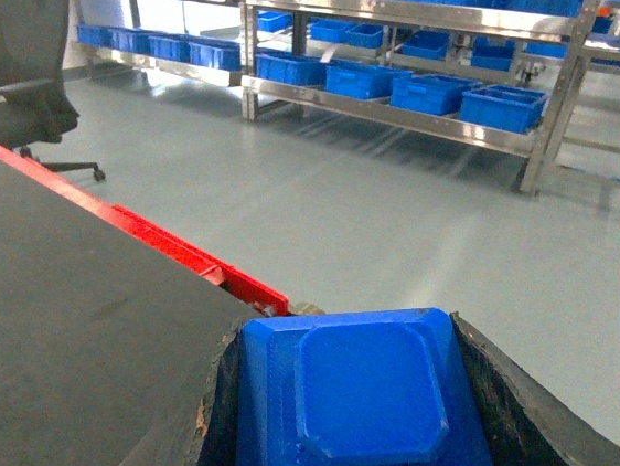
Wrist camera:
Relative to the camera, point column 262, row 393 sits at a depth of 8.0 cm.
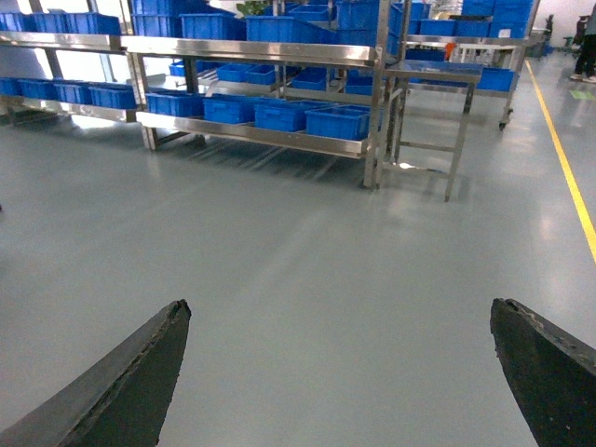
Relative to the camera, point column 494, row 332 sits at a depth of 9.8 cm.
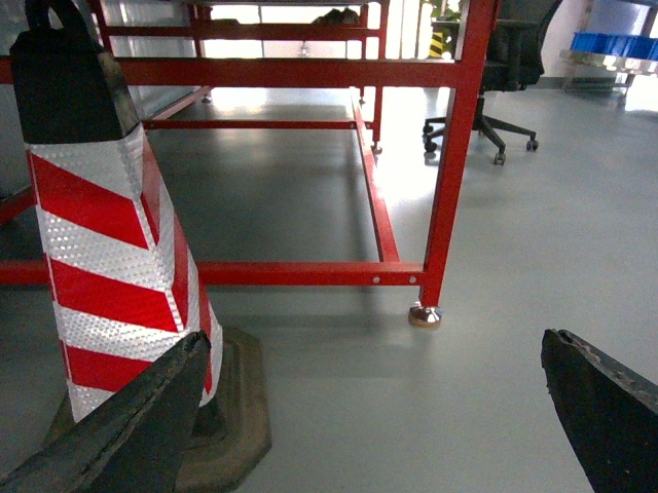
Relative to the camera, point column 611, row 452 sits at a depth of 8.0 cm.
